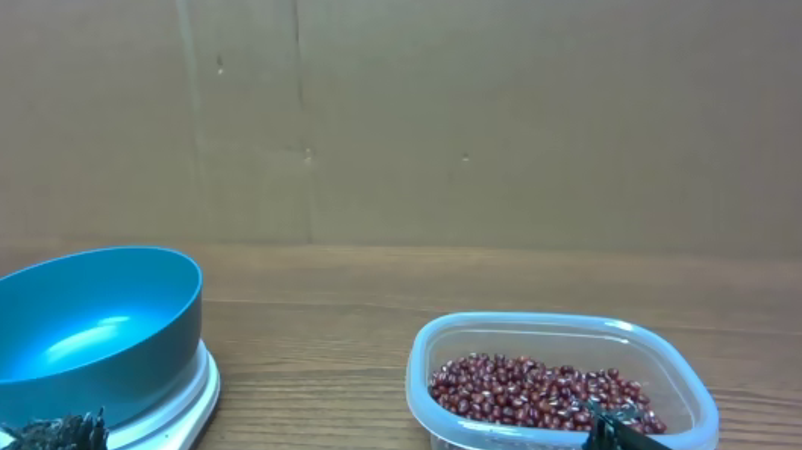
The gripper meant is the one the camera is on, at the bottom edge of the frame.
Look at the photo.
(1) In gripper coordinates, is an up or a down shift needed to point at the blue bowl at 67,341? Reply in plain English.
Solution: It's down in the gripper's frame.
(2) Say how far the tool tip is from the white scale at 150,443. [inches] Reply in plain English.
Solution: About 11 in from the white scale at 150,443.
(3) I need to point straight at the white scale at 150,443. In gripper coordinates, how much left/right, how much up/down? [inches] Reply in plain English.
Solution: Go 5 in left and 7 in down.
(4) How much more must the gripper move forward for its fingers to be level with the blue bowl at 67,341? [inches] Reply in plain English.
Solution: The blue bowl at 67,341 is 10 in ahead.
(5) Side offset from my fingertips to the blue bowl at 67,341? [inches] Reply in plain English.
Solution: Around 9 in left.
